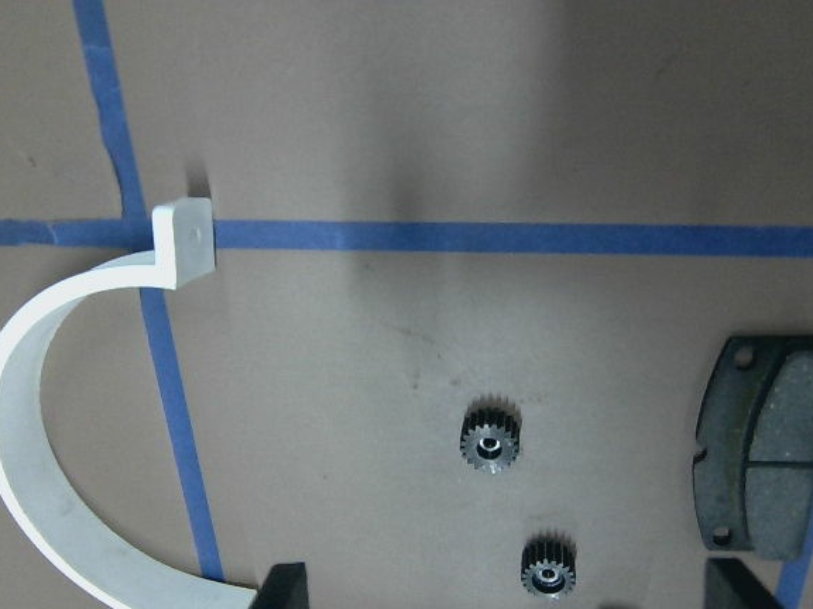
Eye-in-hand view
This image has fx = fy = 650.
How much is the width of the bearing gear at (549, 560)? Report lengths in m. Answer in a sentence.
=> The breadth of the bearing gear at (549, 560) is about 0.021 m.
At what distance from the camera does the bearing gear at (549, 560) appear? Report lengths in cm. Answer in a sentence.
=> From the lens, the bearing gear at (549, 560) is about 25.8 cm away.
